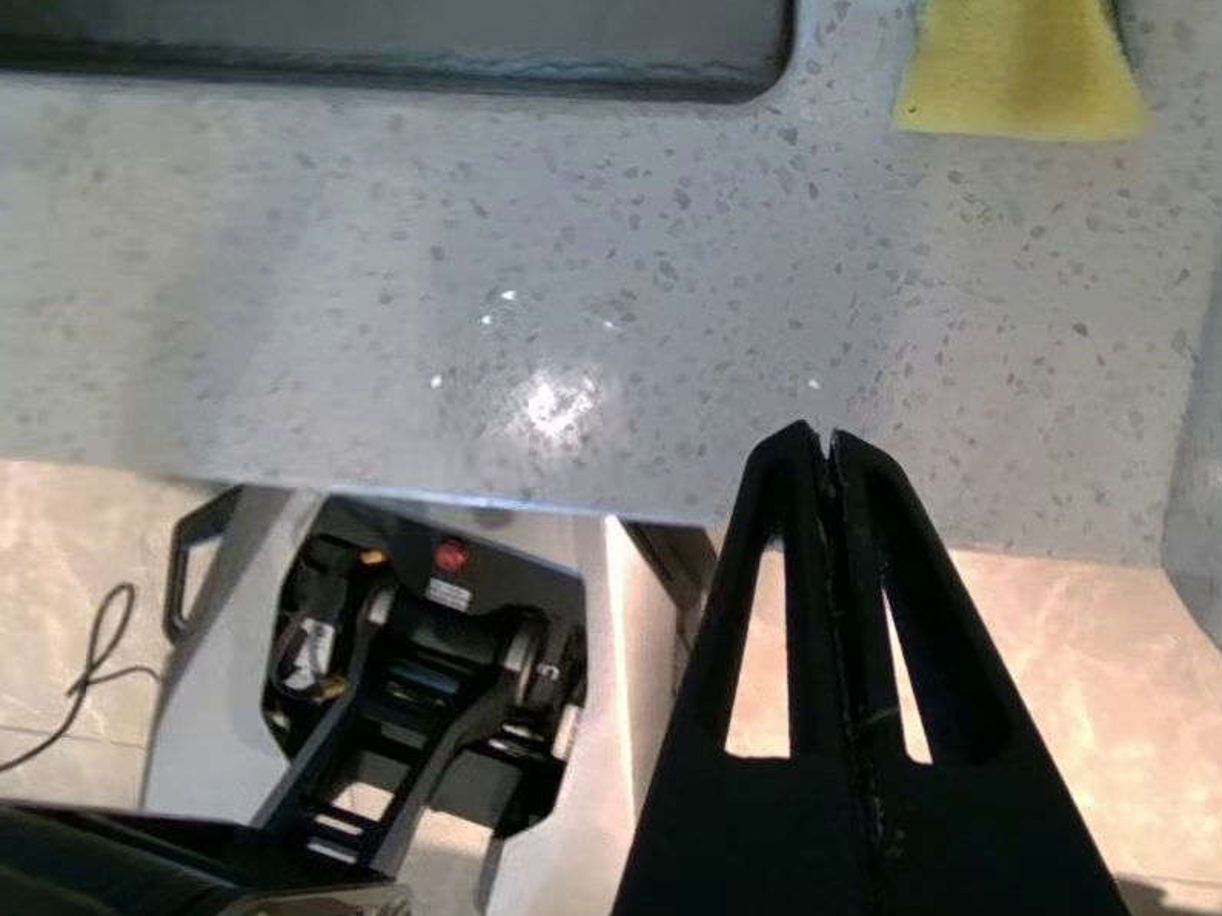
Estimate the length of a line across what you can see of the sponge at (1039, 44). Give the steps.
Physical size ≈ 4.2 cm
Edge pixels: (915, 44), (1121, 44)
Apparent size = 1121 - 915 = 206 px
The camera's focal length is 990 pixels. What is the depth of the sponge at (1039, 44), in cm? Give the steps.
Depth = focal length × physical size / apparent size = 990 × 4.2 / 206 = 20.2 cm
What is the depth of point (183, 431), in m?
0.271
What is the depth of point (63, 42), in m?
0.263
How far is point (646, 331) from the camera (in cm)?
24.7
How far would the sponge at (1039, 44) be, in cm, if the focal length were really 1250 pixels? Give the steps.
Depth = focal length × physical size / apparent size = 1250 × 4.2 / 206 = 25.5 cm
